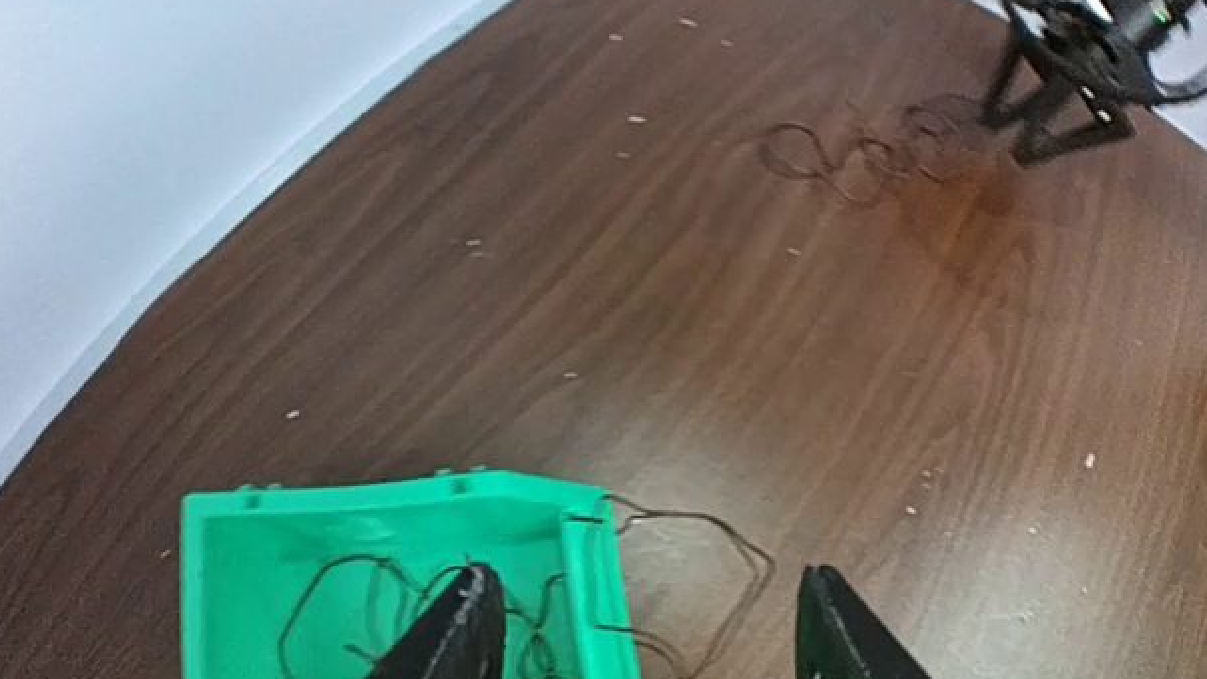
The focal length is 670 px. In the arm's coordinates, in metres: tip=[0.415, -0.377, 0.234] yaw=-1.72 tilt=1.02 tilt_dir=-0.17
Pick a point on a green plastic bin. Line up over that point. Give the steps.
Green plastic bin: at (255, 544)
Spot straight below the gripper: (634, 633)
Error right in the image ≈ -0.175 m
Error up in the image ≈ 0.021 m
Image right, in the arm's axes = (cos(yaw), sin(yaw)) = (cos(-1.72), sin(-1.72)) = (-0.149, -0.989)
Image up, in the arm's axes = (-sin(yaw), cos(yaw)) = (0.989, -0.149)
Move = error right * image right + error up * image up = -0.175 * (-0.149, -0.989) + 0.021 * (0.989, -0.149) = (0.047, 0.170) m
Target = tip + move = (0.415, -0.377) + (0.047, 0.170) = (0.462, -0.207) m
Length of the move = sqrt(0.047^2 + 0.170^2) = 0.176 m
Already lined up (within 0.02 m)? 0.176 >= 0.02, so no
